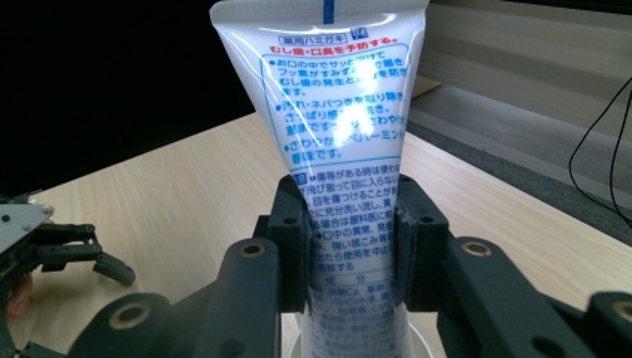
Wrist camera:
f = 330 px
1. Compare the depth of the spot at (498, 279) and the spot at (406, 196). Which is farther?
the spot at (406, 196)
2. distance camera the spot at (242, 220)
38.7 centimeters
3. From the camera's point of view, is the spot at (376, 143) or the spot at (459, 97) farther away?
the spot at (459, 97)
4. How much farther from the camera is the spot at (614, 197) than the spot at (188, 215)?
79.4 centimeters
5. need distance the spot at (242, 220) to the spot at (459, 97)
191.0 centimeters
